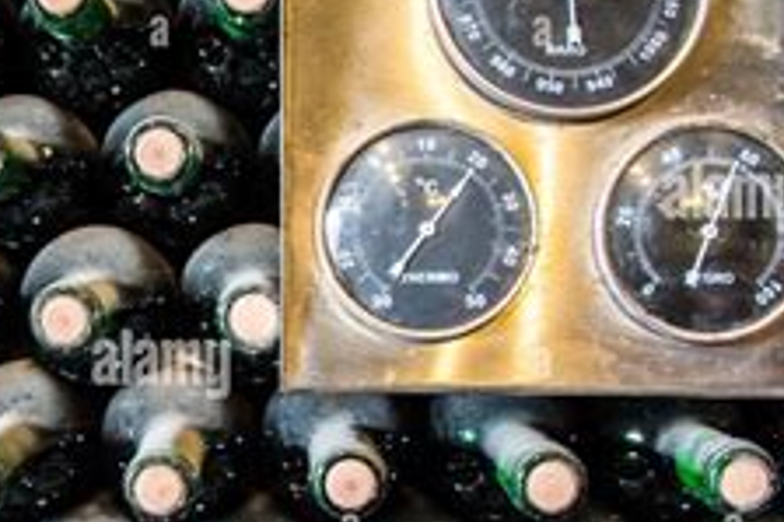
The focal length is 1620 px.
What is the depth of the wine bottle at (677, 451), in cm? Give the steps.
Edges: (605, 464), (776, 464)
True span ~ 10.5 cm
Apparent span = 776 - 605 = 171 px
Distance from the camera = focal length * true span / apparent span = 1620 * 10.5 / 171 = 99.5 cm
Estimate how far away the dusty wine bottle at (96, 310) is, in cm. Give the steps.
Edges: (31, 340), (161, 253)
True span ~ 10.4 cm
Apparent span = sqrt((161 - 31)**2 + (340 - 253)**2) = 156 px
Distance from the camera = focal length * true span / apparent span = 1620 * 10.4 / 156 = 108.0 cm
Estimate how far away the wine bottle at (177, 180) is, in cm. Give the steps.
Edges: (177, 88), (177, 250)
True span ~ 11.0 cm
Apparent span = 250 - 88 = 162 px
Distance from the camera = focal length * true span / apparent span = 1620 * 11.0 / 162 = 110.0 cm
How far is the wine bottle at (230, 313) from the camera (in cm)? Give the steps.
Edges: (247, 223), (250, 384)
True span ~ 10.5 cm
Apparent span = sqrt((250 - 247)**2 + (384 - 223)**2) = 161 px
Distance from the camera = focal length * true span / apparent span = 1620 * 10.5 / 161 = 105.7 cm
